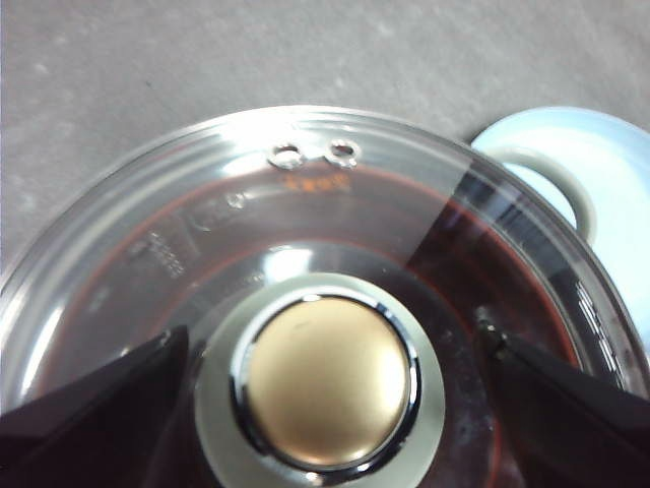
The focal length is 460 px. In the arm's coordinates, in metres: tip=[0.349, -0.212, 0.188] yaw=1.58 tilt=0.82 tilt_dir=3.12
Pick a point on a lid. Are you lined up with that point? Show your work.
Lid: pixel (330, 249)
Going straight down, the gripper lands at: (332, 337)
Gap right in the picture ≈ 0.002 m
Gap up in the picture ≈ 0.061 m
Picture right, in the arm's axes = (cos(yaw), sin(yaw)) = (cos(1.58), sin(1.58)) = (-0.009, 1.000)
Picture up, in the arm's axes = (-sin(yaw), cos(yaw)) = (-1.000, -0.009)
Move = gap right · picture right + gap up · picture up = 0.002 · (-0.009, 1.000) + 0.061 · (-1.000, -0.009) = (-0.061, 0.001) m
Target = tip + move = (0.349, -0.212) + (-0.061, 0.001) = (0.288, -0.211) m
Length of the move = √((-0.061)² + 0.001²) = 0.061 m
Lined up (within 0.02 m)? 0.061 ≥ 0.02, so no
